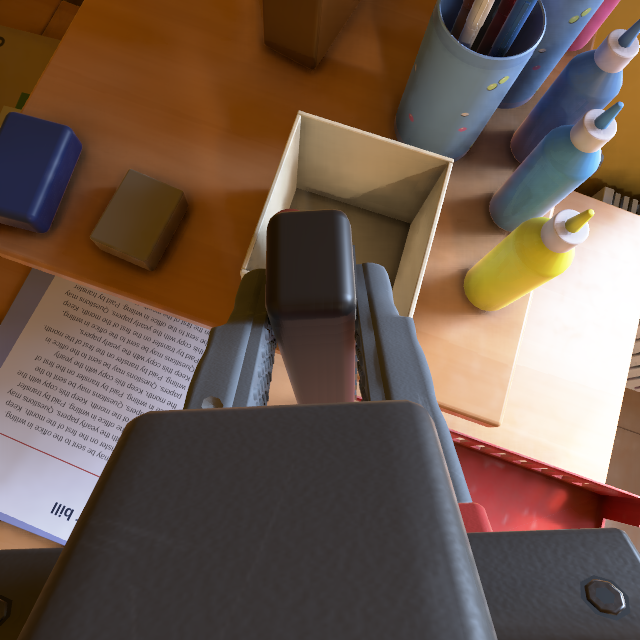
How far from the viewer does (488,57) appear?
0.976 feet

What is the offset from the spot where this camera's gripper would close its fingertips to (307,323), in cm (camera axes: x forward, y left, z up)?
(-3.7, 0.2, -1.1)

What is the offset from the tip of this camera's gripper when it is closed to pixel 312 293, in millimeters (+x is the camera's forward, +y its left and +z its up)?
(-41, 0, -4)

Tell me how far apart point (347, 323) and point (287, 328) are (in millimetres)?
16

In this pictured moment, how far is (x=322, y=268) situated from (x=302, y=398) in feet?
0.247

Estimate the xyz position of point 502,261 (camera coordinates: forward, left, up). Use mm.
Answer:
(320, -116, 37)

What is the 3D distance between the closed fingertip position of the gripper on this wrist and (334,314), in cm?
4.1

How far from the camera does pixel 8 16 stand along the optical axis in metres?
0.659

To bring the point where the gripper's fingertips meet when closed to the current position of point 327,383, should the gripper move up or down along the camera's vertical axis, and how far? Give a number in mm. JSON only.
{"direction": "down", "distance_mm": 33}

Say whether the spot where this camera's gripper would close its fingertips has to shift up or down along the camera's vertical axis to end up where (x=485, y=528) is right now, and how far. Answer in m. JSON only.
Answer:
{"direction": "down", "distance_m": 0.040}

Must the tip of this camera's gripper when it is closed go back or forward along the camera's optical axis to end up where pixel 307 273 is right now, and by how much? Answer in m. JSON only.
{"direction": "back", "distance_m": 0.038}

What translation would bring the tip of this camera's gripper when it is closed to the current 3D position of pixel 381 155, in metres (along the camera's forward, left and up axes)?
(0.152, -0.041, 0.095)

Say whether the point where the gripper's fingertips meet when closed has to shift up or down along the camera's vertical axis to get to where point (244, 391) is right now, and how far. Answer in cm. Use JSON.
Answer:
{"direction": "down", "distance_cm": 2.6}

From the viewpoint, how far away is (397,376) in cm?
10.7

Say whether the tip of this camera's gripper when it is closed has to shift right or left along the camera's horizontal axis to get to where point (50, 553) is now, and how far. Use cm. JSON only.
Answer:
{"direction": "left", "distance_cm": 3.2}

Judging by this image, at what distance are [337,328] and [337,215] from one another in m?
0.031

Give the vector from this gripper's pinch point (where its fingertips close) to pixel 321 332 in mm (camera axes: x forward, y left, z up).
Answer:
(-31, -2, -14)

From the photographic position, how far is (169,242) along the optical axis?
380 millimetres

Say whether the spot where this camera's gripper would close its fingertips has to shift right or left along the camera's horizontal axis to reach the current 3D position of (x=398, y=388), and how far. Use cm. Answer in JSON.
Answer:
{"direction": "right", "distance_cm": 1.8}

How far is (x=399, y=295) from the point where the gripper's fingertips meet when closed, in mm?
177
